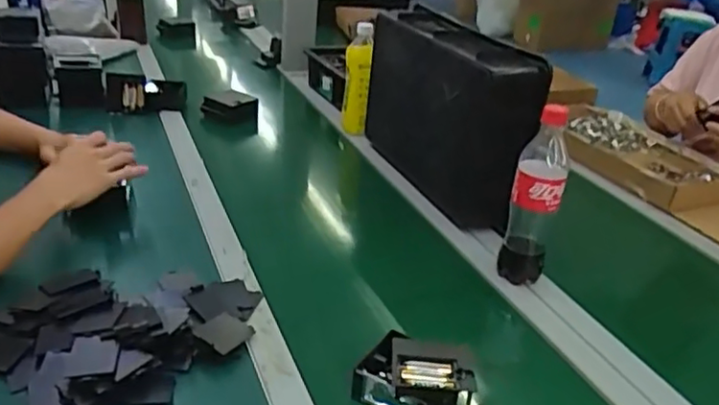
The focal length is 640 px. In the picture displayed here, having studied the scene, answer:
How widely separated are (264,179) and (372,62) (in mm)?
372

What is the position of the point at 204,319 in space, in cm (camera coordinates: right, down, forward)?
(-17.4, 13.1, 72.0)

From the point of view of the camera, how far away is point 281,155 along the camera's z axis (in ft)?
4.68

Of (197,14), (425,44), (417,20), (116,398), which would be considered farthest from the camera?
(197,14)

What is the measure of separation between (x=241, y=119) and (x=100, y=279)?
2.037 feet

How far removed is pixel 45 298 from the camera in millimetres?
750

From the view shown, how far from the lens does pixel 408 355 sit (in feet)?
2.16

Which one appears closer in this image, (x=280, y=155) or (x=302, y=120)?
(x=280, y=155)

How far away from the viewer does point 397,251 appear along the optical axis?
4.538 feet

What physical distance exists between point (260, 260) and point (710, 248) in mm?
940

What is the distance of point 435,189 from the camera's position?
3.658 feet

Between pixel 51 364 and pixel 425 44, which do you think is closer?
pixel 51 364

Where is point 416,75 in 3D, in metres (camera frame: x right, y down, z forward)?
(0.098, -0.219, 1.102)

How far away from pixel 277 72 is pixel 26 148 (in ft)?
2.64

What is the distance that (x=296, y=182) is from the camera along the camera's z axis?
142.5cm

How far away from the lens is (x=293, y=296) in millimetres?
1524

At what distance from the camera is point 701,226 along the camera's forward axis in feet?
3.64

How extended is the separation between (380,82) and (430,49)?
21.9cm

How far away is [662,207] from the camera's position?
3.684 feet

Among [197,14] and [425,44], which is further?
[197,14]

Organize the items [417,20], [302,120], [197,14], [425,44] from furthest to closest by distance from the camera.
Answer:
[197,14]
[302,120]
[417,20]
[425,44]

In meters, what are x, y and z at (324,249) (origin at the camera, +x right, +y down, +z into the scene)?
(-0.080, 0.106, 1.467)

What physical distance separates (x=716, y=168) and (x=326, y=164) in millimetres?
820
